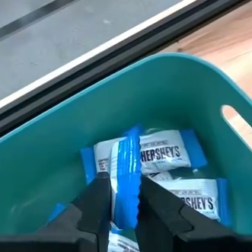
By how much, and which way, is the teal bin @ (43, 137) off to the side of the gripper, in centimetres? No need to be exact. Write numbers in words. left by five centimetres
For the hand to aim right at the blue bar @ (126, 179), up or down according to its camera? up
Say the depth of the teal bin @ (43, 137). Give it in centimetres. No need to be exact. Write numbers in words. seventeen centimetres
